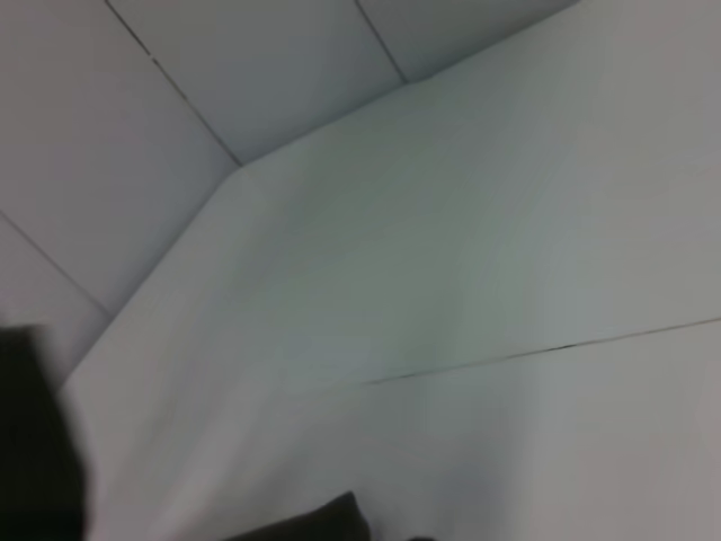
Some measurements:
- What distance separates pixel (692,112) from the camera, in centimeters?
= 51.1
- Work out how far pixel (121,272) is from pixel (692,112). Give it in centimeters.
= 80.7
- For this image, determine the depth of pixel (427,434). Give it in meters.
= 0.417
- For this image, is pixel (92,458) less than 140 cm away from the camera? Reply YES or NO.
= YES
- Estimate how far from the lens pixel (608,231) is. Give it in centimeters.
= 46.3
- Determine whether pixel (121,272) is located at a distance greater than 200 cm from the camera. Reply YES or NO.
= NO
